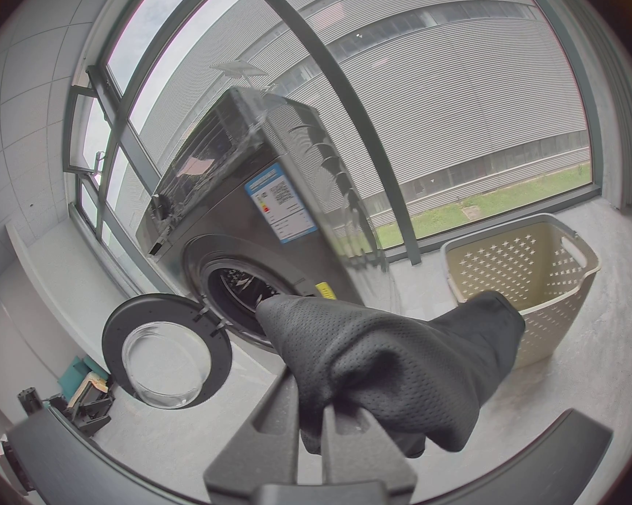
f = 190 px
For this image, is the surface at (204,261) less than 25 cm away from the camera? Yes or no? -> no
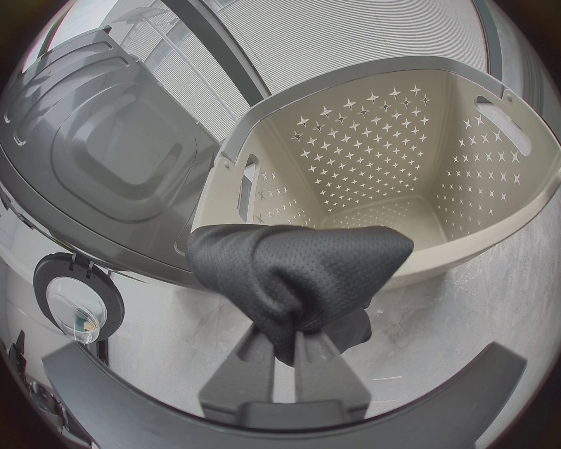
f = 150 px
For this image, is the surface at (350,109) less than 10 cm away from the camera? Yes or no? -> no
